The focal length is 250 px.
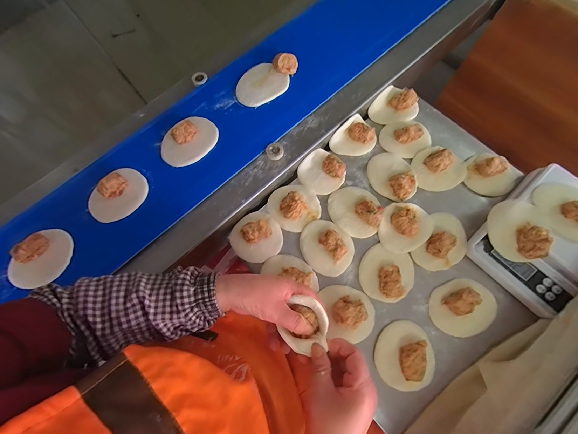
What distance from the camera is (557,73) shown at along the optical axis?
69.5 centimetres

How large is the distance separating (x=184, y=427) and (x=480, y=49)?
3.478 feet

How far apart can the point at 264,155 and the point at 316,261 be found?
208mm

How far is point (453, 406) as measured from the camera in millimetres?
360

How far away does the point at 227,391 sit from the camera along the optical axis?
26.5cm

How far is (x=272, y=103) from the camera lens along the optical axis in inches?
19.29

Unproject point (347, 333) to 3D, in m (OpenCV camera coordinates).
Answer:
(0.091, 0.179, 0.393)

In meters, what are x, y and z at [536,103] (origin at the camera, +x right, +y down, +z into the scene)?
(0.732, -0.335, 0.754)

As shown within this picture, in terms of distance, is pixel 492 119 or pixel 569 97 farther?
pixel 492 119

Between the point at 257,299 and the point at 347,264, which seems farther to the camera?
the point at 347,264

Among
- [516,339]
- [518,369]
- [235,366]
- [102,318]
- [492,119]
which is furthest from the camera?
[492,119]

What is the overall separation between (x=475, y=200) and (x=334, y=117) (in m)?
0.303

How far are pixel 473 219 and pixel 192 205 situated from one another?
19.54 inches

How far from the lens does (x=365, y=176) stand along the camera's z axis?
483 mm

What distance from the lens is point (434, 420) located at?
360 mm

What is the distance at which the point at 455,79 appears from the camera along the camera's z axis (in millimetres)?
810

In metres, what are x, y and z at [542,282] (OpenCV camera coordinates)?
(0.389, 0.100, 0.391)

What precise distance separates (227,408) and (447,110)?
3.392 feet

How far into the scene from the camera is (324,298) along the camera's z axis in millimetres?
412

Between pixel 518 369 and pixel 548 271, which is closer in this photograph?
pixel 518 369

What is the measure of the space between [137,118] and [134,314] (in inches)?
15.79

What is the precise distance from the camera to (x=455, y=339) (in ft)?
1.304

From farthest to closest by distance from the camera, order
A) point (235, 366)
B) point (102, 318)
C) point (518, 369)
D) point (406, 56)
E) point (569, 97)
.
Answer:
point (569, 97), point (406, 56), point (518, 369), point (235, 366), point (102, 318)
